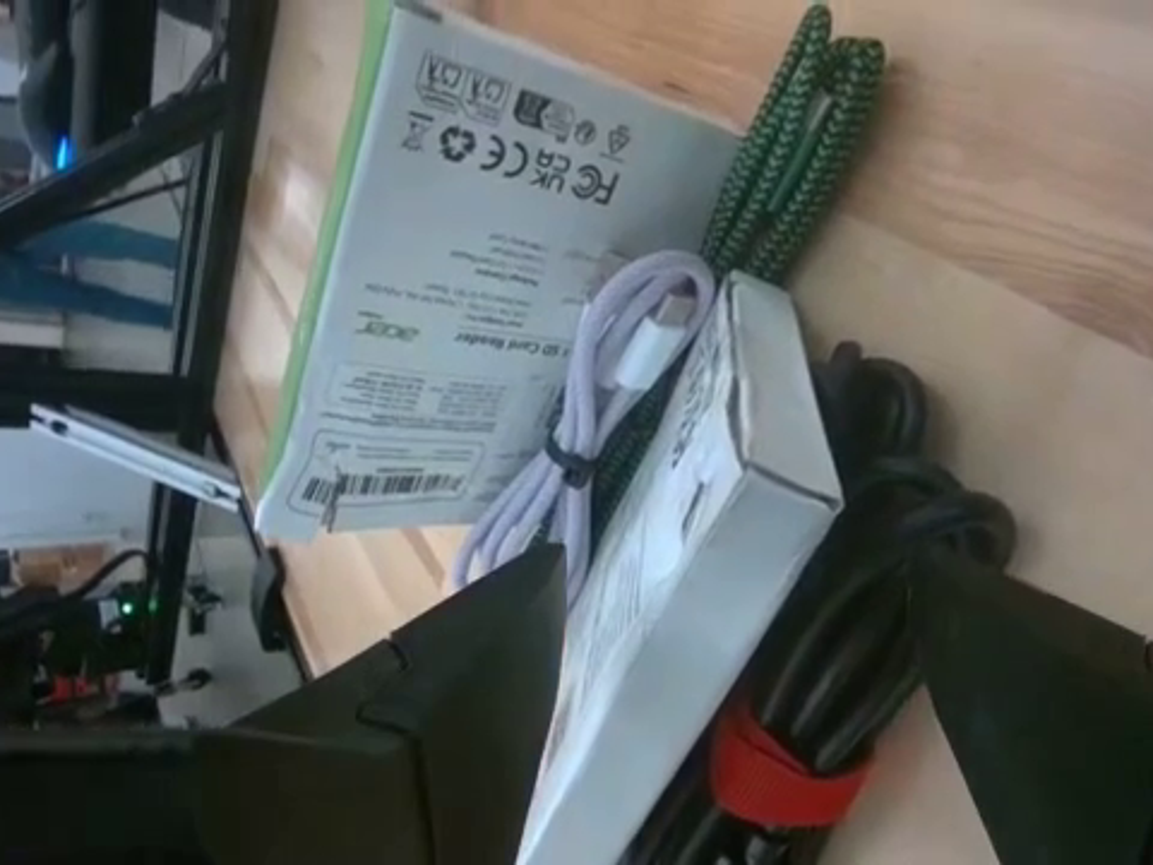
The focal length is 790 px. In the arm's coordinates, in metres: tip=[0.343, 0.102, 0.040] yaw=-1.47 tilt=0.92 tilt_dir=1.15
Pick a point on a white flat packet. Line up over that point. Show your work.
White flat packet: at (688, 565)
Where the gripper would land: (741, 570)
Offset right in the picture ≈ -0.001 m
Offset up in the picture ≈ 0.002 m
Picture right, in the arm's axes = (cos(yaw), sin(yaw)) = (cos(-1.47), sin(-1.47)) = (0.101, -0.995)
Picture up, in the arm's axes = (-sin(yaw), cos(yaw)) = (0.995, 0.101)
Move = offset right × picture right + offset up × picture up = -0.001 × (0.101, -0.995) + 0.002 × (0.995, 0.101) = (0.002, 0.001) m
Goal = tip + move = (0.343, 0.102) + (0.002, 0.001) = (0.345, 0.103) m
Length of the move = √(0.002² + 0.001²) = 0.002 m
Already lined up (within 0.02 m)? 0.002 < 0.02, so yes
